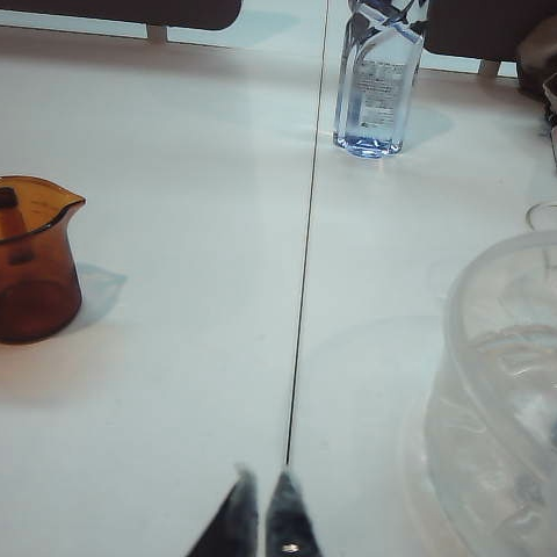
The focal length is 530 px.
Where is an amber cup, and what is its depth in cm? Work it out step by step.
Location: (4, 225)
Edges: (11, 176), (11, 342)
Size in pixels = 342 - 176 = 166 px
Physical size ≈ 8.0 cm
Distance = focal length * physical size / size in pixels = 530 * 8.0 / 166 = 25.5 cm
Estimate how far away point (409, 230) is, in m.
0.366
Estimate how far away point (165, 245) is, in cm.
32.8
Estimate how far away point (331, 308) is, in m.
0.296
